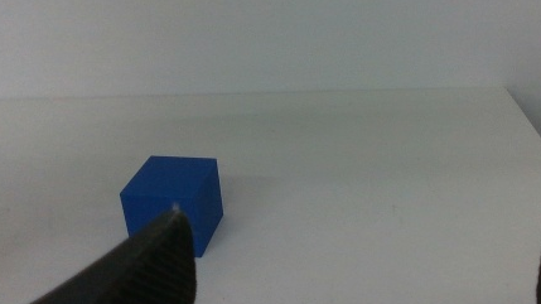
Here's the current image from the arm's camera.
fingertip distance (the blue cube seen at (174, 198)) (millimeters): 287
